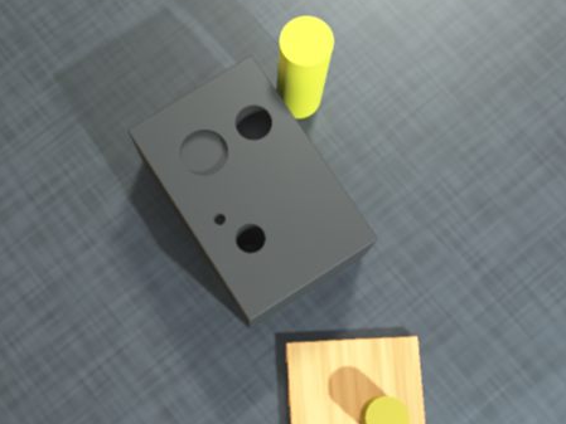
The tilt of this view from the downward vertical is 14 degrees.
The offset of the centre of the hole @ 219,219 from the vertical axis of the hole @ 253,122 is 6 cm.
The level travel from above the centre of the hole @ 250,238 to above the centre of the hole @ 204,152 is 5 cm.
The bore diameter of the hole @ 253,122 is 2 cm.
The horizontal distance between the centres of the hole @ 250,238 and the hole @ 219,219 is 2 cm.
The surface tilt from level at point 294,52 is 1 degree.
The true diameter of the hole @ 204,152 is 3 cm.
